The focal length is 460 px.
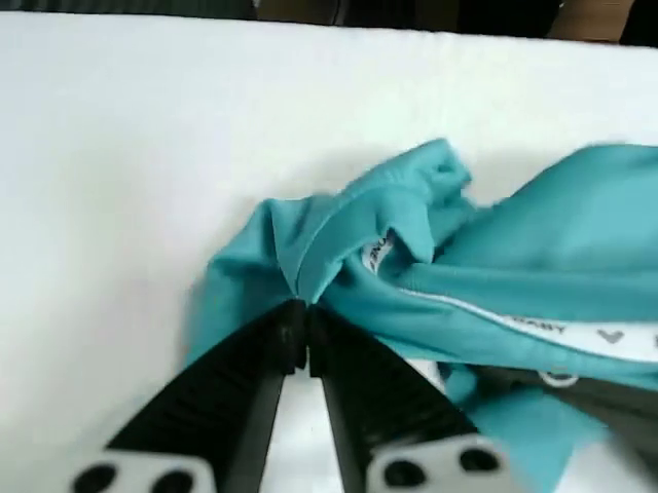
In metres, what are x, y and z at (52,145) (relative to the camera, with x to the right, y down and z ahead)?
(-0.141, -0.051, 0.239)

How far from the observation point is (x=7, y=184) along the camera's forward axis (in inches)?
9.11

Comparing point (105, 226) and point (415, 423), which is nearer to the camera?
point (415, 423)

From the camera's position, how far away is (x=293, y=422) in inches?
6.93

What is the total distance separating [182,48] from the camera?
10.17 inches

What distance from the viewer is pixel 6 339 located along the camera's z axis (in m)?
0.199

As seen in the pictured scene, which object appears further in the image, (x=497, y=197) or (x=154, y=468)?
(x=497, y=197)

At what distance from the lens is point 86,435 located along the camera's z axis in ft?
0.593

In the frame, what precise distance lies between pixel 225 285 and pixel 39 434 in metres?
0.094

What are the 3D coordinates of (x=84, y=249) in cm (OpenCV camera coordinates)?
(-11.1, 0.2, 21.3)

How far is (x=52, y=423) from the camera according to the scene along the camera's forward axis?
0.184m

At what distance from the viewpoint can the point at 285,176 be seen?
21.9 cm

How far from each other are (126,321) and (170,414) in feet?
0.400

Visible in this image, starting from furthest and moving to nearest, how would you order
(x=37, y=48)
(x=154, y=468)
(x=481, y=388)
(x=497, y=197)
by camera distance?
(x=37, y=48)
(x=497, y=197)
(x=481, y=388)
(x=154, y=468)

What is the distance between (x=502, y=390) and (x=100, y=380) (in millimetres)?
155

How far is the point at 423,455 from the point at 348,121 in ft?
0.592

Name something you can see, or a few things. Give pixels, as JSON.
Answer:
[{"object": "teal shirt", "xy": [494, 267]}]

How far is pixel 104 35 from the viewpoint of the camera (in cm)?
26.9
